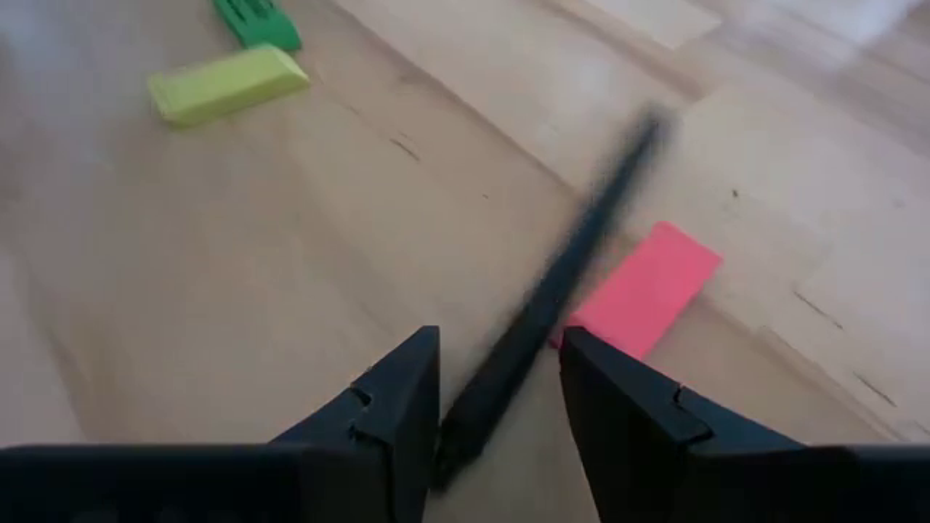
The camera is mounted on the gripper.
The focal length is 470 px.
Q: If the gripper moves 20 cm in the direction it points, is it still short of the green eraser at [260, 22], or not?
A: No
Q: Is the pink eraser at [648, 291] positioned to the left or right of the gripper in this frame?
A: Right
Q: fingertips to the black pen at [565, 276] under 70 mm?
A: Yes
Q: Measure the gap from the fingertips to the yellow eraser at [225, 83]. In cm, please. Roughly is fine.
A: Approximately 13 cm
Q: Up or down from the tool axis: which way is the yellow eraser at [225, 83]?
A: Up
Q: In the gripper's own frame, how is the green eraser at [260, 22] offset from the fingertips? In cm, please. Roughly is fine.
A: Left 9 cm, then up 8 cm, then forward 11 cm
